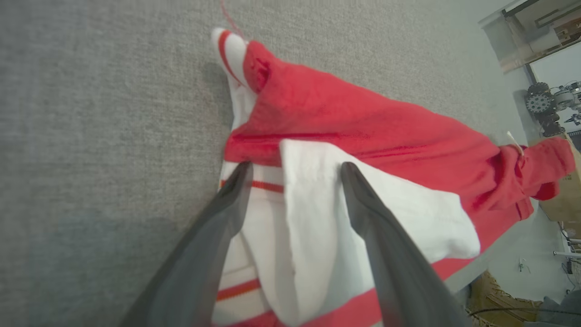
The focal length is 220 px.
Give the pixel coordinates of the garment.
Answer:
[363,118]

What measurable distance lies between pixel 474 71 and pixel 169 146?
0.381 metres

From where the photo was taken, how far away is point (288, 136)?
104mm

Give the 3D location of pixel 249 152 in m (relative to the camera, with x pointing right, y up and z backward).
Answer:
(-0.018, 0.002, -0.098)

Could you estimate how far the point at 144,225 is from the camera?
78 millimetres

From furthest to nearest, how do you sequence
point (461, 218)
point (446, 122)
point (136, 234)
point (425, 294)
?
1. point (446, 122)
2. point (461, 218)
3. point (136, 234)
4. point (425, 294)

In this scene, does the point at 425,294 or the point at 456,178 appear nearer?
the point at 425,294

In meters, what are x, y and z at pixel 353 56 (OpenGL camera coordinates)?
(0.043, 0.069, -0.151)

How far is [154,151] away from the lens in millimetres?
82

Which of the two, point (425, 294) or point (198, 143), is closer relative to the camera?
point (425, 294)

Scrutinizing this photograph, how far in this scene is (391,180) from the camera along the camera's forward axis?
0.122 m

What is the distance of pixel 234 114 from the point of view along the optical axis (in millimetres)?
100

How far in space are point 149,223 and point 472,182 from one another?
0.753ft

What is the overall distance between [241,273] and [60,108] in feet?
0.286

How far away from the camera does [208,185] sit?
9.0 centimetres

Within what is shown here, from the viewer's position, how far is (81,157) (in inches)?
2.80

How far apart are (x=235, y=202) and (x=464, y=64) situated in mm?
337

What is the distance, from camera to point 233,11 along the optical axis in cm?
11.0
